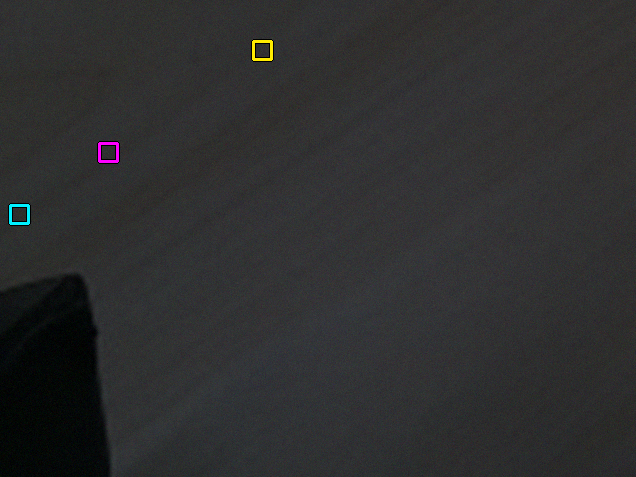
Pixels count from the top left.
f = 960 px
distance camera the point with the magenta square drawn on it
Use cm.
14.3cm
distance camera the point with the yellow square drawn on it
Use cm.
15.2cm
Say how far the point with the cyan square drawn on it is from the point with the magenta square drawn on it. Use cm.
1.5cm
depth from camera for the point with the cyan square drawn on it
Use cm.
13.9cm
